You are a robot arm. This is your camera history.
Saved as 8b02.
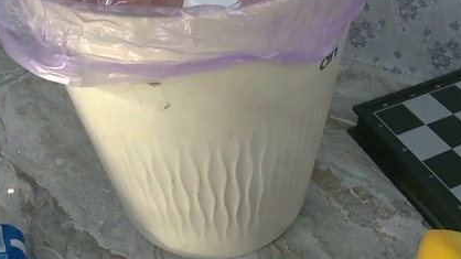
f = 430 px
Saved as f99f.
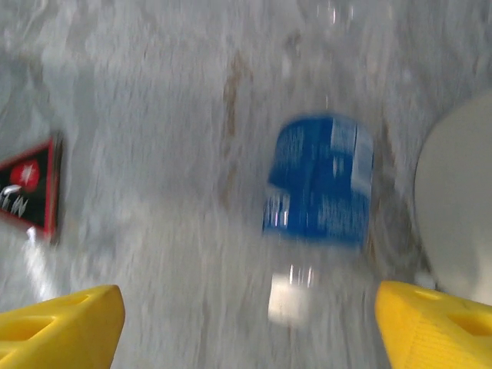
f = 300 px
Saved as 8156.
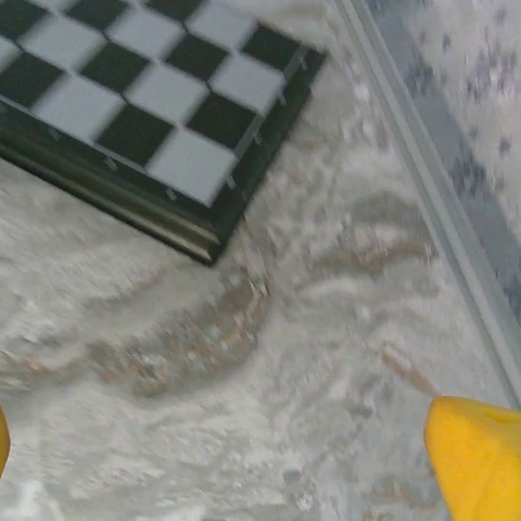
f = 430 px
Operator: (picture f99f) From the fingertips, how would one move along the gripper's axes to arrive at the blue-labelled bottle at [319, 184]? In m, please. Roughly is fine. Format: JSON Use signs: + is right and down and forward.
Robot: {"right_m": 0.04, "down_m": -0.01, "forward_m": 0.07}
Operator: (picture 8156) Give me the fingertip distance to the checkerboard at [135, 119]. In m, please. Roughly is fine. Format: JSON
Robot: {"value_m": 0.21}
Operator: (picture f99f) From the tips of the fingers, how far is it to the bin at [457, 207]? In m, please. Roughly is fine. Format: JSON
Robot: {"value_m": 0.24}
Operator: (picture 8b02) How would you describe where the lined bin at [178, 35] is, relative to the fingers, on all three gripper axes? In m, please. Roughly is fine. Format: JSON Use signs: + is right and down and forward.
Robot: {"right_m": -0.01, "down_m": 0.00, "forward_m": 0.14}
